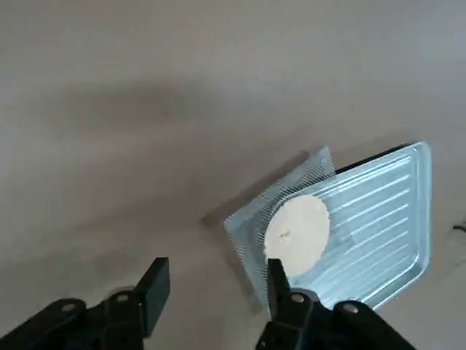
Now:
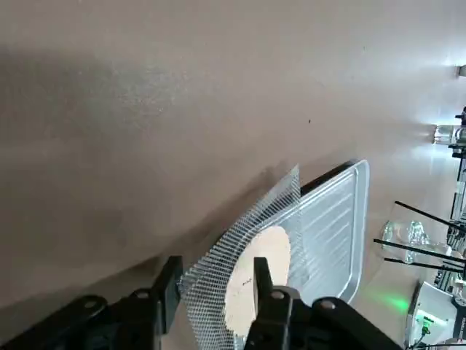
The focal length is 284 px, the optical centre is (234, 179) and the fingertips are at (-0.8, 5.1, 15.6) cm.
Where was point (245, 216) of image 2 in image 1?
[274, 186]
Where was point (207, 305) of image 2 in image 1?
[247, 244]
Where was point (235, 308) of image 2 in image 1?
[272, 252]
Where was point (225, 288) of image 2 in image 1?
[263, 235]
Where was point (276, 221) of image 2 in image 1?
[310, 191]
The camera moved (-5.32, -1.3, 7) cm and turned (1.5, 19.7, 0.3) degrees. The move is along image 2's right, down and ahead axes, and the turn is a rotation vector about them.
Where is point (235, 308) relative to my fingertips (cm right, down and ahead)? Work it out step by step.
Match in image 1: (272, 252)
Lens distortion: small
Without the rotation = (272, 252) rotated by (-1.5, -19.7, -0.3) degrees = (174, 261)
Disparity in x = 174 − 235 = -61 px
Pixels from centre = 174 − 234 = -60 px
Depth = (focal length × move right − pixels from centre × move ahead) / disparity = (284 × (-5.32) − (-60) × 7) / (-61) = (-1510.88 − (-420)) / (-61) = -1090.88 / (-61) = 17.9 cm
Right of the camera = (x − centre x) × depth / focal length = (235 − 234) × 17.9 / 284 = 0.1 cm
Down from the camera = (y − centre y) × depth / focal length = (308 − 179) × 17.9 / 284 = 8.1 cm
From the fingertips = (right, down, depth) − fingertips = (0.1, 8.1, 17.9) − (-0.8, 5.1, 15.6) = (0.9, 3.0, 2.3) cm
Would the fingertips close on that exact spot? no
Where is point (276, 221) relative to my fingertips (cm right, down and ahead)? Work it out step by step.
Match in image 1: (310, 191)
Lens distortion: small
Without the rotation = (310, 191) rotated by (-1.5, -19.7, -0.3) degrees = (211, 198)
Disparity in x = 211 − 276 = -65 px
Pixels from centre = 211 − 234 = -23 px
Depth = (focal length × move right − pixels from centre × move ahead) / disparity = (284 × (-5.32) − (-23) × 7) / (-65) = (-1510.88 − (-161)) / (-65) = -1349.88 / (-65) = 20.8 cm
Right of the camera = (x − centre x) × depth / focal length = (276 − 234) × 20.8 / 284 = 3.1 cm
Down from the camera = (y − centre y) × depth / focal length = (221 − 179) × 20.8 / 284 = 3.1 cm
From the fingertips = (right, down, depth) − fingertips = (3.1, 3.1, 20.8) − (-0.8, 5.1, 15.6) = (3.9, -2.0, 5.2) cm
Would the fingertips close on that exact spot? no
